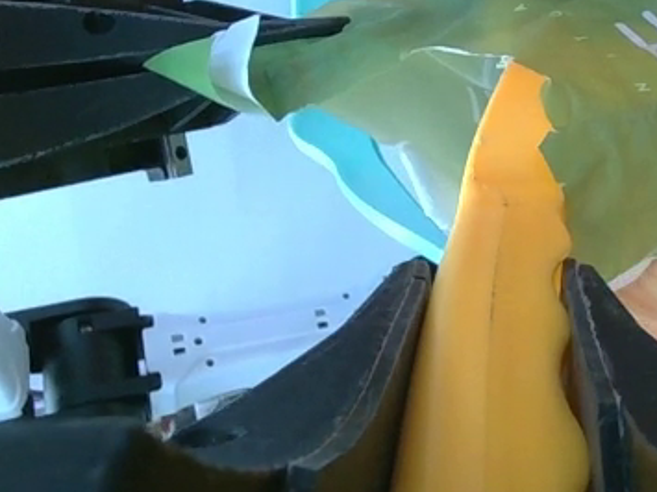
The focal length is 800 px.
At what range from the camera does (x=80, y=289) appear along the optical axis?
960mm

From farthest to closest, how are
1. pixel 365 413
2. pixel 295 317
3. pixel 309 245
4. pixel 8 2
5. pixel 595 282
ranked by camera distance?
1. pixel 309 245
2. pixel 295 317
3. pixel 8 2
4. pixel 595 282
5. pixel 365 413

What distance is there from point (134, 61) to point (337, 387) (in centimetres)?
21.8

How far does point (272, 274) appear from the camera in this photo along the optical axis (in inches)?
39.70

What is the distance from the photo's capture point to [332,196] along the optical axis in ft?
3.183

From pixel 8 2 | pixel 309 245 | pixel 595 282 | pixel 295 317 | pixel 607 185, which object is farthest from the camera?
pixel 309 245

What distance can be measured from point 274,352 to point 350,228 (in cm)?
38.7

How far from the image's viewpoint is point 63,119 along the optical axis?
27.4 centimetres

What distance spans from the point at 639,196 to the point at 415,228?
0.479 metres

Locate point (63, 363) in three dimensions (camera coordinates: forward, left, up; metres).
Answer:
(0.599, 0.176, -0.079)

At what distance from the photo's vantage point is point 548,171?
14.3 cm

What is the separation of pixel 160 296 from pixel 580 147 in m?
0.874

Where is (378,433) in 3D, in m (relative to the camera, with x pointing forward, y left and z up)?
(0.085, -0.006, -0.019)

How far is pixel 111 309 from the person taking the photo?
2.027 feet

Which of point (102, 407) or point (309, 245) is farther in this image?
point (309, 245)

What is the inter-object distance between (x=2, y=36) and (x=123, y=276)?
71.8 cm

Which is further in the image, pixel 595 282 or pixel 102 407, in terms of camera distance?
pixel 102 407

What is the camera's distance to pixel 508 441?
92 millimetres

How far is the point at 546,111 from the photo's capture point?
15.6 centimetres

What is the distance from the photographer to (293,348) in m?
0.636

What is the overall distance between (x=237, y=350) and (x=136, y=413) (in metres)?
0.080

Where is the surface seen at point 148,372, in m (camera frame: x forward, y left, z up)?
(0.605, 0.121, -0.088)

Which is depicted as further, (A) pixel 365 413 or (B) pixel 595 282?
(B) pixel 595 282
